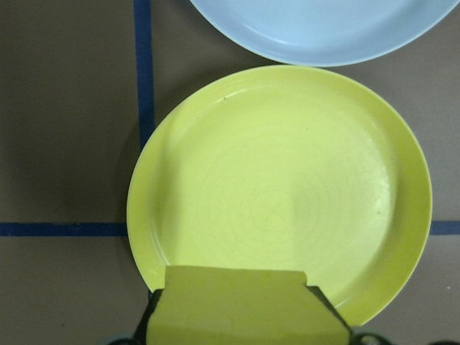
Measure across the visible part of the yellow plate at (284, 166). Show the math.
True span ≈ 20.1 cm
Edge pixels: (138, 162), (430, 213)
Apparent span = √((430 − 138)² + (213 − 162)²) = 296 px
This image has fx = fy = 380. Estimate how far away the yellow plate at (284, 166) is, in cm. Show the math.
Distance from the camera = focal length × true span / apparent span = 380 × 20.1 / 296 = 25.8 cm
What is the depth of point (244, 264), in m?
0.27
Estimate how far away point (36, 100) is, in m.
0.24
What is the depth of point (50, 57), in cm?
23.6
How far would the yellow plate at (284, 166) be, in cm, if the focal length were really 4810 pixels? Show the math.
Distance from the camera = focal length × true span / apparent span = 4810 × 20.1 / 296 = 326.6 cm
